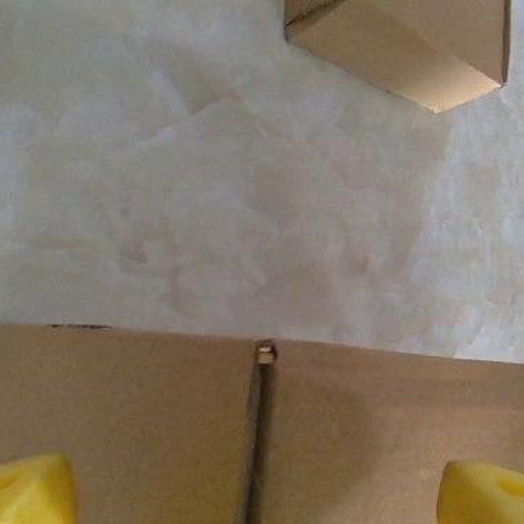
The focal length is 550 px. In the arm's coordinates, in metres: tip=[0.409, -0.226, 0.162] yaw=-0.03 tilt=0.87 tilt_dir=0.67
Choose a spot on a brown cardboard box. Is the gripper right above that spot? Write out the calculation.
Brown cardboard box: at (407, 17)
Where the gripper would land: (257, 486)
Error right in the picture ≈ 0.179 m
Error up in the picture ≈ 0.185 m
Picture right, in the arm's axes = (cos(yaw), sin(yaw)) = (cos(-0.03), sin(-0.03)) = (1.000, -0.030)
Picture up, in the arm's axes = (-sin(yaw), cos(yaw)) = (0.030, 1.000)
Move = error right × picture right + error up × picture up = 0.179 × (1.000, -0.030) + 0.185 × (0.030, 1.000) = (0.185, 0.180) m
Goal = tip + move = (0.409, -0.226) + (0.185, 0.180) = (0.594, -0.046) m
Length of the move = √(0.185² + 0.180²) = 0.258 m
Lined up (within 0.02 m)? 0.258 ≥ 0.02, so no
